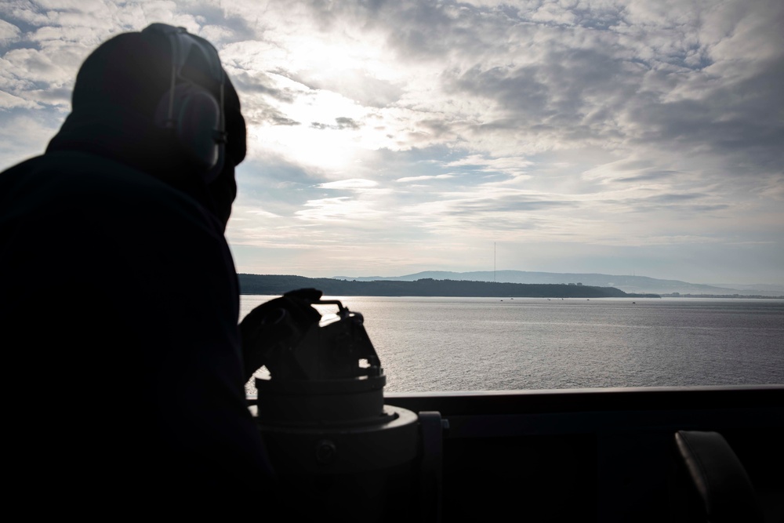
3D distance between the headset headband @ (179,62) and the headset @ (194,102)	5.8 cm
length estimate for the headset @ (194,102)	18.4 cm
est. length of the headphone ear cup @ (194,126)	11.3 cm
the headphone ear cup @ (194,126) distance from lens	97.1 cm
